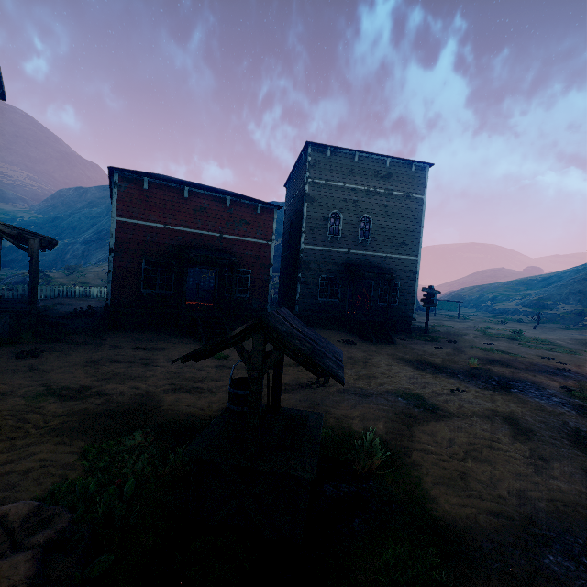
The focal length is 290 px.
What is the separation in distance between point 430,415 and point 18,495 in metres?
7.03

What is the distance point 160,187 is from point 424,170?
15990 millimetres

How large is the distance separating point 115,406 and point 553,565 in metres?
6.95

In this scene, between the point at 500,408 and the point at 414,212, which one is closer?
the point at 500,408

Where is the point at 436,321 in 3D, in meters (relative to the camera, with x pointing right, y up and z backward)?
(14.55, -2.85, -29.94)

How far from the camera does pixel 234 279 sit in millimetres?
14094

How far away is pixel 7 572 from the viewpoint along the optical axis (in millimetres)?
2084

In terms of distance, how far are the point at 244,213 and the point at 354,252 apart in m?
7.18

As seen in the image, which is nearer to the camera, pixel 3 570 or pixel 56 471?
pixel 3 570

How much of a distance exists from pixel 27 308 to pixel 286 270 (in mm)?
14889

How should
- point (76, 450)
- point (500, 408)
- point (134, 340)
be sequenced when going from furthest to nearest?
1. point (134, 340)
2. point (500, 408)
3. point (76, 450)

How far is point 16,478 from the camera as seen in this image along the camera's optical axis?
3.79 metres

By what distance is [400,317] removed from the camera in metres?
19.3

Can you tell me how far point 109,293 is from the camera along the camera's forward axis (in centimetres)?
1308

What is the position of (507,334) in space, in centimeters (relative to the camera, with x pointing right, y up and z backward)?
(1691, -322, -2317)

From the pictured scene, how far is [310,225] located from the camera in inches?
702

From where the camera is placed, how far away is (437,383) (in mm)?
8945

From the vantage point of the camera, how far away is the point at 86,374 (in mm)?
7465

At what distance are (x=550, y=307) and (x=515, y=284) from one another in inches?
1016

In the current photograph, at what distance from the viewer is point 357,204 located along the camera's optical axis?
18.3m

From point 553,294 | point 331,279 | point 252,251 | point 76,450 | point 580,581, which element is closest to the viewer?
point 580,581

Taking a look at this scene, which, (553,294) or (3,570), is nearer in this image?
(3,570)

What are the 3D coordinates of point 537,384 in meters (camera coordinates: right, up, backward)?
(8.11, -3.04, -9.77)
